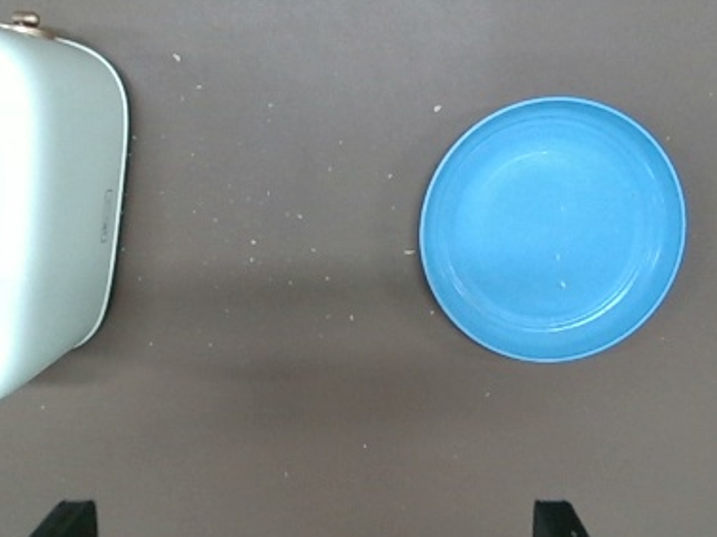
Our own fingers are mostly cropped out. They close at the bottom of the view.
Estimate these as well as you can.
Prompt: How far is it, along the gripper's heading, from the fingertips to the blue plate at (554, 219)? Round it.
Response: ~40 centimeters

Prompt: Give the distance from the end effector fingertips to the toaster at (2, 114). Round it.
Response: ~32 centimeters

Prompt: Is the blue plate at (554, 219) higher or lower than the gripper's aim point in the wrist camera, and by what distance? Round it.
Response: up 4 centimeters

Prompt: how far left or right do the fingers have to go to be in line with the blue plate at (554, 219)
Round it.
Response: right 15 centimeters

